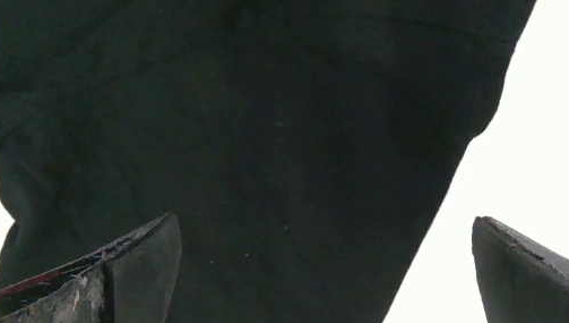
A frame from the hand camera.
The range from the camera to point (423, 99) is 183 millimeters.
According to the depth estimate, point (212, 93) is 198 millimeters from the camera.
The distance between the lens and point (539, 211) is 185 millimeters.
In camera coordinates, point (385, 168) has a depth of 192 millimeters.
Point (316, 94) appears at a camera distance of 190 millimeters.
